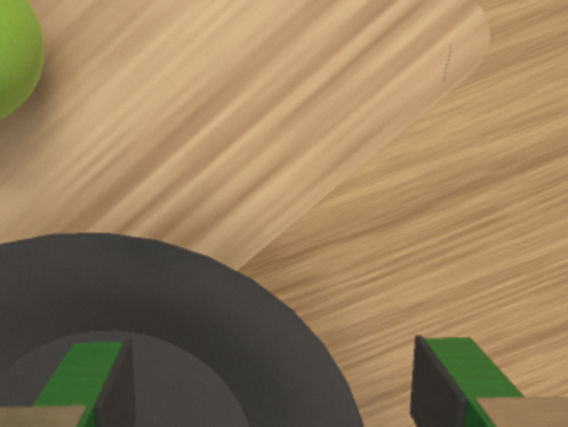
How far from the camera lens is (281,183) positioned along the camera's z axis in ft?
0.551

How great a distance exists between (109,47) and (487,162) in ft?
0.392

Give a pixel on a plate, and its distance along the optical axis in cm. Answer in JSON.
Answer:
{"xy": [194, 377], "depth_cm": 17.5}

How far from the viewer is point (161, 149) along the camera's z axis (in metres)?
0.163

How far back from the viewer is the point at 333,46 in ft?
0.526

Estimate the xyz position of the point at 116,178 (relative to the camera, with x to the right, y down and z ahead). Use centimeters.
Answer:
(-5.1, -1.0, 16.4)

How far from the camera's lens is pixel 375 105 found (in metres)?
0.165

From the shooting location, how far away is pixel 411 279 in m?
0.178

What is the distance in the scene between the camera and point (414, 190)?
0.564 ft

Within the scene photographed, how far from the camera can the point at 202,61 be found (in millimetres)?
158

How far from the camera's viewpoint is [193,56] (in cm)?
15.8

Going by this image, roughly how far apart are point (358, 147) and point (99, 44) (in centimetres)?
8.2

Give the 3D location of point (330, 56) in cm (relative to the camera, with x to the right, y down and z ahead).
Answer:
(1.4, -4.6, 16.1)

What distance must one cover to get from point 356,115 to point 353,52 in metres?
0.018
